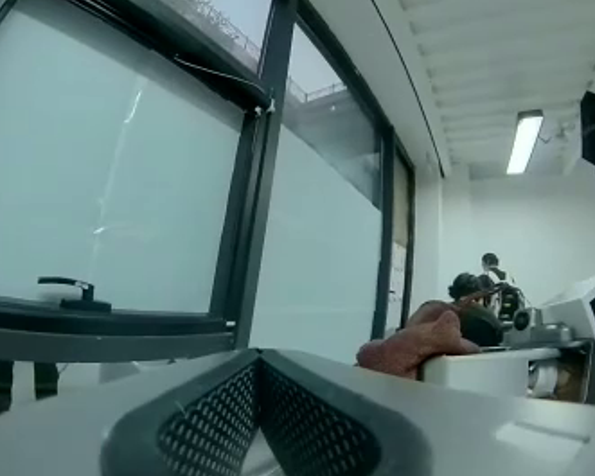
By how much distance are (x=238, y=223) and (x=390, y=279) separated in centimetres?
178.0

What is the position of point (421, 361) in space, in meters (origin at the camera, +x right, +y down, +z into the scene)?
(0.091, 0.090, 0.186)

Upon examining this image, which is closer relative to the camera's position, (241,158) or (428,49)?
(241,158)

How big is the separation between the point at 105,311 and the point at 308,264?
951mm

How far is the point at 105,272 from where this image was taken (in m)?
0.570

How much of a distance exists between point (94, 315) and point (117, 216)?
252 mm

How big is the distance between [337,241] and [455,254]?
7.163 ft

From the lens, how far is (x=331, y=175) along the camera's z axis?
155.4 cm

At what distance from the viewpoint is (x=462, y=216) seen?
10.282ft

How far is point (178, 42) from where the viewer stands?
600mm

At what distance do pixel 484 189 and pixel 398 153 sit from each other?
144.6 centimetres

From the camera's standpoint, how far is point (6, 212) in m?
0.377

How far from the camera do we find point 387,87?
196.9 centimetres

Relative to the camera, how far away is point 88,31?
469mm

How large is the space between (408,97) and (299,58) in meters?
1.231

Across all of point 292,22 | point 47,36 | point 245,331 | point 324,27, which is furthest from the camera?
point 324,27

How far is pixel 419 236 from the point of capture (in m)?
3.101

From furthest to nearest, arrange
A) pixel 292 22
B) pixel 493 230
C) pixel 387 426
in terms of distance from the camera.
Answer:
pixel 493 230
pixel 292 22
pixel 387 426

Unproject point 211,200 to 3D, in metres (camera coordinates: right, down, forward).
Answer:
(-0.279, -0.123, 0.845)

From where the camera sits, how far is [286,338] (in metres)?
1.199

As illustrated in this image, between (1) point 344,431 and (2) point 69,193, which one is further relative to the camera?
(2) point 69,193

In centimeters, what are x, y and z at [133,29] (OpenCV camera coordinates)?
(-41.3, -54.7, 51.3)

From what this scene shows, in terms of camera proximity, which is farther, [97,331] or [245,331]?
[245,331]
